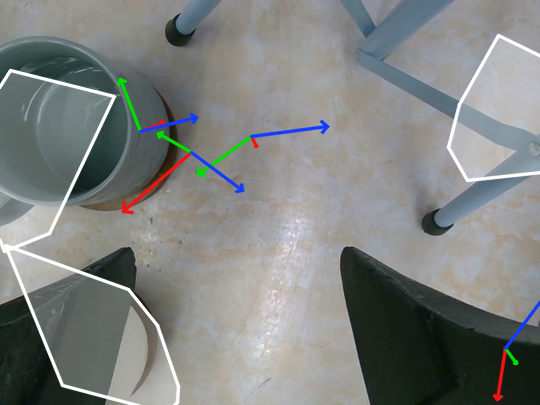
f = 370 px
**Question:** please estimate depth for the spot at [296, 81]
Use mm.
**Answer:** About 293 mm

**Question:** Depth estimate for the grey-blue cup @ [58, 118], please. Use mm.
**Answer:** About 258 mm

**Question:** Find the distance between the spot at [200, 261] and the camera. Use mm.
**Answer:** About 295 mm

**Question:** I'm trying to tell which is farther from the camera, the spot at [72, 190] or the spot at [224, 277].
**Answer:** The spot at [224, 277]

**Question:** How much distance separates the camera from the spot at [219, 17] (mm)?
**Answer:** About 283 mm

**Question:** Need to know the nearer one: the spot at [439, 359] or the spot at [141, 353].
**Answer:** The spot at [439, 359]

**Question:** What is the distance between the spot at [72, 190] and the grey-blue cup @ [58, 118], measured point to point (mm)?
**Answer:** About 54 mm

